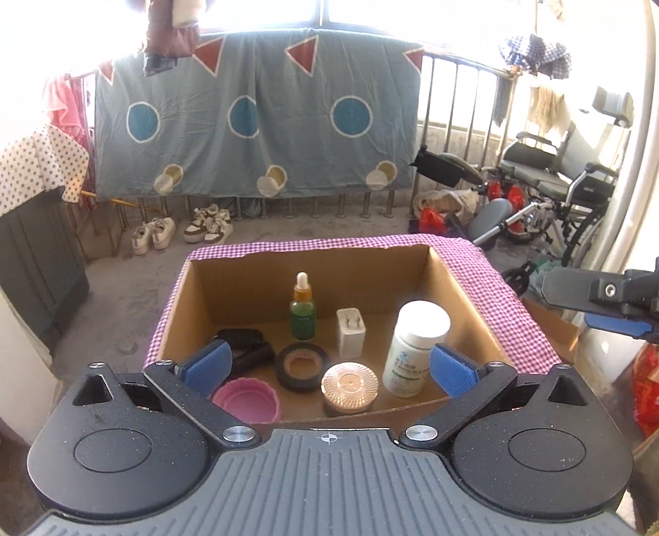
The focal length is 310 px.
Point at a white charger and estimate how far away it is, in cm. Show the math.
Pixel: (350, 333)
Opposite edges: (338, 334), (365, 333)
Size in pixels = √((365 − 338)² + (334 − 333)²) = 27 px
Real size ≈ 3.0 cm
Distance = focal length × real size / size in pixels = 310 × 3.0 / 27 = 34.4 cm
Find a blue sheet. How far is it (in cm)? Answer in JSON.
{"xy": [255, 120], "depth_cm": 129.5}
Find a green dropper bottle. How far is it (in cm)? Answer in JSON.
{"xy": [302, 311], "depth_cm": 35.5}
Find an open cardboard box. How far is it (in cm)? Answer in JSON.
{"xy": [454, 287], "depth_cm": 32.2}
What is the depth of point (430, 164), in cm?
111.8
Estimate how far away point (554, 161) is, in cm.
124.3
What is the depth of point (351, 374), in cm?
29.6
